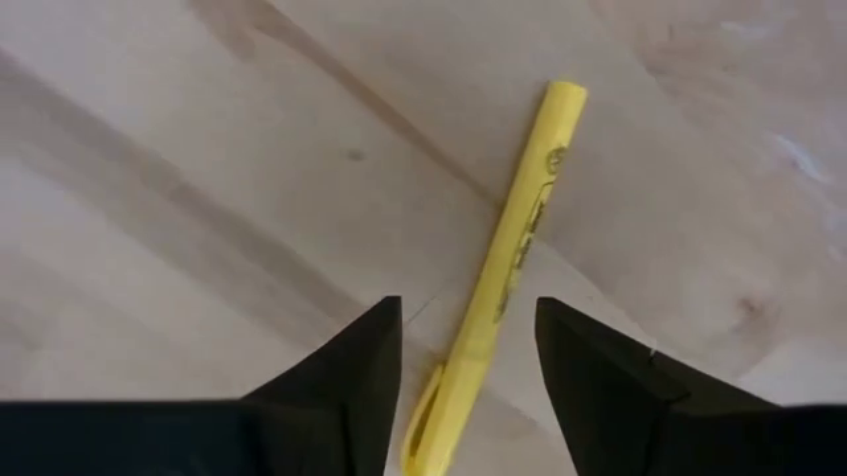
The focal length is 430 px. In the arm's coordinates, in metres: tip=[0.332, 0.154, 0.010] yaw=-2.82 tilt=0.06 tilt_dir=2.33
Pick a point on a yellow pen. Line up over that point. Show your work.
Yellow pen: at (510, 270)
Where the gripper would land: (460, 283)
Gap right in the image ≈ 0.012 m
Gap up in the image ≈ 0.009 m
Image right, in the arm's axes = (cos(yaw), sin(yaw)) = (cos(-2.82), sin(-2.82)) = (-0.949, -0.316)
Image up, in the arm's axes = (-sin(yaw), cos(yaw)) = (0.316, -0.949)
Move = gap right × image right + gap up × image up = 0.012 × (-0.949, -0.316) + 0.009 × (0.316, -0.949) = (-0.009, -0.012) m
New position = tip + move = (0.332, 0.154) + (-0.009, -0.012) = (0.323, 0.142) m
Length of the move = √((-0.009)² + (-0.012)²) = 0.015 m
Lined up already (within 0.02 m)? 0.015 < 0.02, so yes
